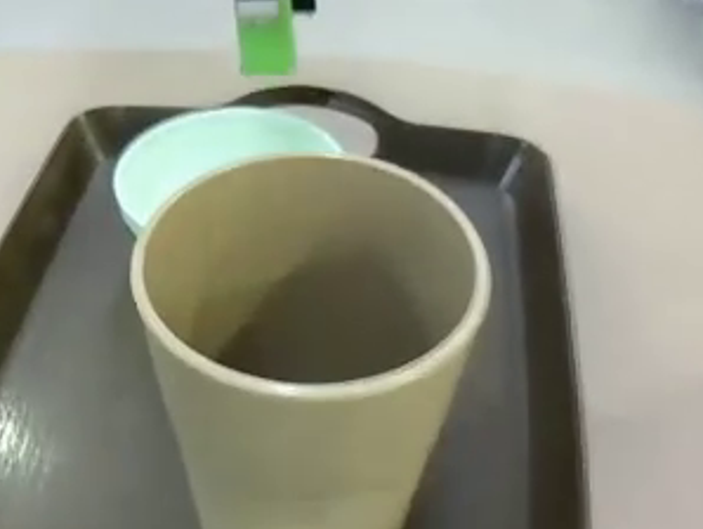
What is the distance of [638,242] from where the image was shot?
0.485 metres

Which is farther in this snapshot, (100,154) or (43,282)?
(100,154)

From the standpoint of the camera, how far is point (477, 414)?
0.378m

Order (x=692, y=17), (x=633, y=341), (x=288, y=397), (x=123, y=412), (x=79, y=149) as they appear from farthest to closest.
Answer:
(x=692, y=17) > (x=79, y=149) > (x=633, y=341) > (x=123, y=412) > (x=288, y=397)

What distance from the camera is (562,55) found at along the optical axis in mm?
2456

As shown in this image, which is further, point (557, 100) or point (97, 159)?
point (557, 100)

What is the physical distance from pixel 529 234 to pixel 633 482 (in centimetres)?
15.6

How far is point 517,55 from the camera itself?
2.439 metres

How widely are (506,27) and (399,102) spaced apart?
6.996ft

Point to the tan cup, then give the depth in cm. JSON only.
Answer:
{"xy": [312, 390], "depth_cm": 17.9}

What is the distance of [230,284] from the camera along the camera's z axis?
0.833 ft

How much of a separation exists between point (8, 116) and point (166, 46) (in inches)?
76.48

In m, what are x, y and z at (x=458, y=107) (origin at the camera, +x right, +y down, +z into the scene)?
(0.074, -0.108, 0.578)

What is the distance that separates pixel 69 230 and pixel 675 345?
0.333 metres

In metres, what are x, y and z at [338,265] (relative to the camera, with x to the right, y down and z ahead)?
(-0.004, 0.000, 0.258)

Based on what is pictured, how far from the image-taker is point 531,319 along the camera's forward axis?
0.421m

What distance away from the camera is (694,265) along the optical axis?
1.557 ft

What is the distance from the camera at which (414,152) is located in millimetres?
516
